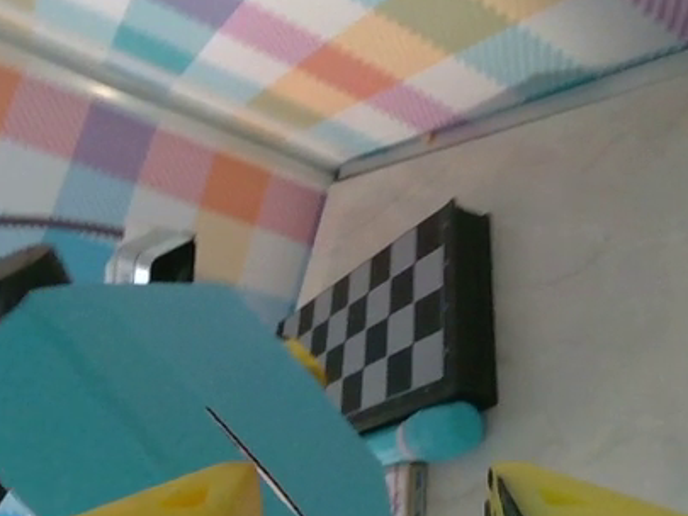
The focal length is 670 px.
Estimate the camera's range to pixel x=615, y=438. 41.7 cm
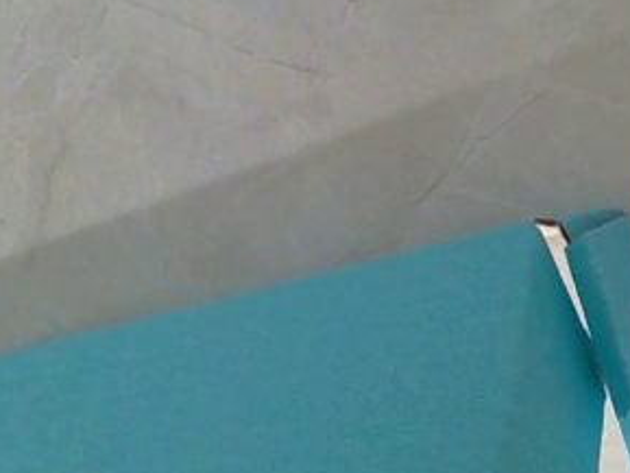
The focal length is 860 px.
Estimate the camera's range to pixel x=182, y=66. 18.9 cm
